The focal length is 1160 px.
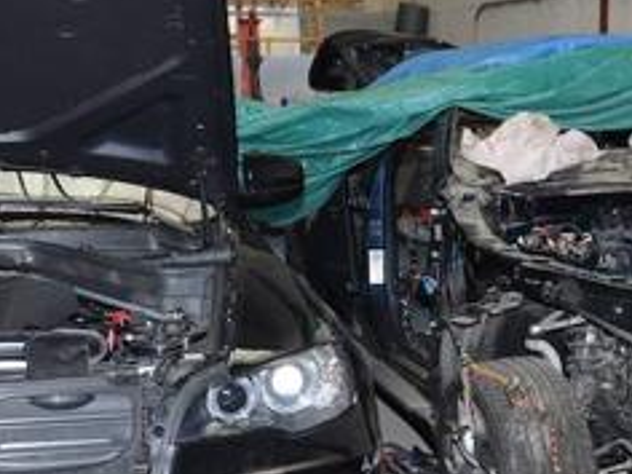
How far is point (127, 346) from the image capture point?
270 centimetres

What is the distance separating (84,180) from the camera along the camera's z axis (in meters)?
3.39

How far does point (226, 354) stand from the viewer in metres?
2.54

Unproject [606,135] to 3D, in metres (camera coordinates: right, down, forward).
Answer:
(1.28, -0.45, 5.20)

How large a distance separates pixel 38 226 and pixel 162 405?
870mm

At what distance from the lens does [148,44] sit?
3284mm

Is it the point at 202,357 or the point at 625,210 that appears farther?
the point at 625,210

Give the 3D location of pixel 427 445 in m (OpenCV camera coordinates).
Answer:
(0.46, 0.87, 4.86)

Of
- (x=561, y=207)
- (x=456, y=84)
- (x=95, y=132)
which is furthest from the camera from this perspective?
(x=456, y=84)

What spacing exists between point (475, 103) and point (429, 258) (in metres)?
0.67

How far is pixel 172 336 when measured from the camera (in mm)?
2707

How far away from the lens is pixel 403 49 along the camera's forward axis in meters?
7.15

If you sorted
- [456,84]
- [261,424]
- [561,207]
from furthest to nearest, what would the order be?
[456,84], [561,207], [261,424]

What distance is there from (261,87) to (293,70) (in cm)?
33

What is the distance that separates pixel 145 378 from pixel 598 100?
295 cm

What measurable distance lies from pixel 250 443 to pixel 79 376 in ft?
1.28

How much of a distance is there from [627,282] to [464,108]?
1.35m

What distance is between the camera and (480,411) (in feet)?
11.8

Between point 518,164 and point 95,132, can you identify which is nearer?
point 95,132

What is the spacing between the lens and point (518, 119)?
4372 millimetres

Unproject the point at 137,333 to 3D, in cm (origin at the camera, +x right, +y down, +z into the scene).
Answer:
(-42, 23, 274)

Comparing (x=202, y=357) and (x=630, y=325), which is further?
(x=630, y=325)

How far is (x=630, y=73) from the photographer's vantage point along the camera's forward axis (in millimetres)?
4916
